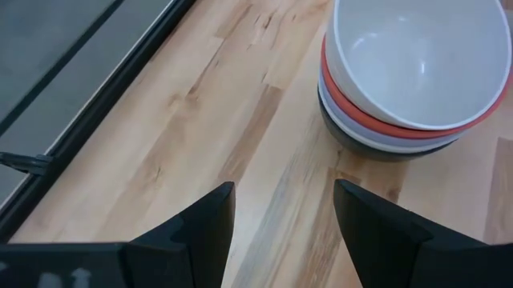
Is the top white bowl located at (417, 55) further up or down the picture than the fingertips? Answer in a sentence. The top white bowl located at (417, 55) is further up in the picture.
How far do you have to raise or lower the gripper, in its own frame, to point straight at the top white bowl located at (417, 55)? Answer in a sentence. I'd say 54 mm up.
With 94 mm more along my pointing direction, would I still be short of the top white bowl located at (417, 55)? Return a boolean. True
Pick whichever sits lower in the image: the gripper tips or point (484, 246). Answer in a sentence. Point (484, 246) is lower in the image.
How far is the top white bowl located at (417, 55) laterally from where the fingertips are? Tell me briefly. Just about 136 mm right.
